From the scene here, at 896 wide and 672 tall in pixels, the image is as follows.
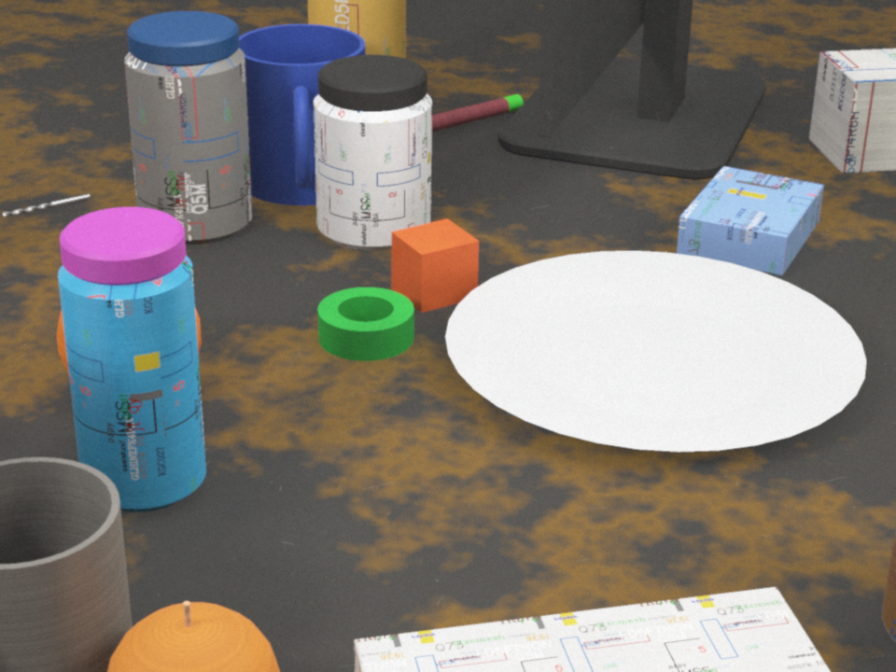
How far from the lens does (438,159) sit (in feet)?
3.837

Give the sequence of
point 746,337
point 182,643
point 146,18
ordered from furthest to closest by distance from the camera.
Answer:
point 146,18 → point 746,337 → point 182,643

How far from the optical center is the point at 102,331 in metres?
0.719

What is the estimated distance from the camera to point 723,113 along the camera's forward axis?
1232 mm

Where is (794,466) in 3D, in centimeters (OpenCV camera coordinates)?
(17.5, 6.6, 81.5)

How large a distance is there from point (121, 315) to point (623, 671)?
0.891 feet

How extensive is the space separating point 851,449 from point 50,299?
0.472 m

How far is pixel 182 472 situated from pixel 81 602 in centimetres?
16.2

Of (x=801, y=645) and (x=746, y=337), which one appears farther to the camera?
(x=746, y=337)

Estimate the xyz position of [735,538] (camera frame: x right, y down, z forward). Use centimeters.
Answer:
(13.5, 9.5, 75.9)

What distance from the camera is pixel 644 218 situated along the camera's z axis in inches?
42.57

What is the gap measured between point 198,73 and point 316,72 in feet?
0.323

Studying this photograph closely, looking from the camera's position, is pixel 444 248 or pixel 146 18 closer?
pixel 444 248

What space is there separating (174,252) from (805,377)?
356 millimetres

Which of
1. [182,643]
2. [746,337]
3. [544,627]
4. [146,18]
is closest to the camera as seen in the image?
[182,643]

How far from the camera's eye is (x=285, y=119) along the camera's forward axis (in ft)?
3.491

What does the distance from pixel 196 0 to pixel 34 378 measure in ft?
2.326

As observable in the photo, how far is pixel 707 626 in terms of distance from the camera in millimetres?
634

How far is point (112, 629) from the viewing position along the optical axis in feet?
2.061

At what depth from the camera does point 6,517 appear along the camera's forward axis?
65.9 centimetres

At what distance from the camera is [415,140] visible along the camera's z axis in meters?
1.002

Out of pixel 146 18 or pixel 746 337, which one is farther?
pixel 146 18

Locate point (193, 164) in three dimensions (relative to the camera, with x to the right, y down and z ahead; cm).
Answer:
(-15.8, -10.6, 100.4)
